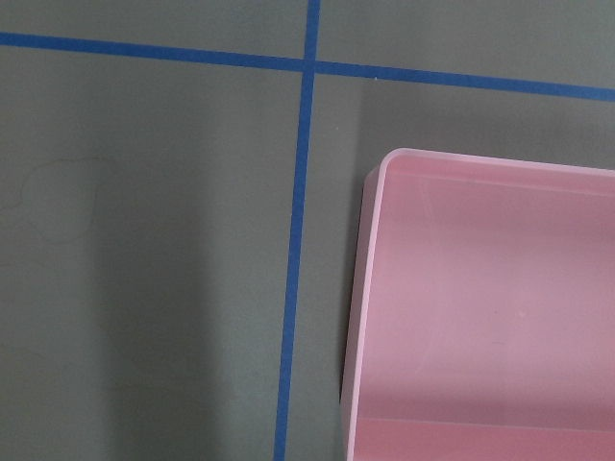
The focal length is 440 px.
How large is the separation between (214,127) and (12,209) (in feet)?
0.595

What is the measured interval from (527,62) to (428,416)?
0.322m

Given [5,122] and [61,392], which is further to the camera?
[61,392]

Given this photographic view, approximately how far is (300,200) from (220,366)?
0.532 feet

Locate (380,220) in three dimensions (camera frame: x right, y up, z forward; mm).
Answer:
(61, 7, 383)

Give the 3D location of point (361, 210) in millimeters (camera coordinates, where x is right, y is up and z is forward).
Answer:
(44, 15, 365)

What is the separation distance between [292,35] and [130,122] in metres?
0.152

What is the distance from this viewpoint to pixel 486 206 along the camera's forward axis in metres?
0.385

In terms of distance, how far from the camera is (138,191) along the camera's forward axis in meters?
0.372

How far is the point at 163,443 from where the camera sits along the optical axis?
0.394 metres

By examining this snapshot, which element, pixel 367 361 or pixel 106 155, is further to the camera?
pixel 367 361

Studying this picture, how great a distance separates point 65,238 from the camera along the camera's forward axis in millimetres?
373

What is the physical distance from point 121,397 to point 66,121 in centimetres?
23.9

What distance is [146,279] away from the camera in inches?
14.96

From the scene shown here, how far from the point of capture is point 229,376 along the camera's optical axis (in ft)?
1.286

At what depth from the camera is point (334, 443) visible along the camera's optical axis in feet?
1.321

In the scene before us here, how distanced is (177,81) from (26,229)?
0.579 ft

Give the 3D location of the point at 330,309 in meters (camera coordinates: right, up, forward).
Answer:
(0.019, -0.071, 0.391)

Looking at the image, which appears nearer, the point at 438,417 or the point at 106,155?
the point at 106,155

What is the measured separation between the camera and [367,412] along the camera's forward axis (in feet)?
1.310

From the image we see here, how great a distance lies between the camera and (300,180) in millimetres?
378
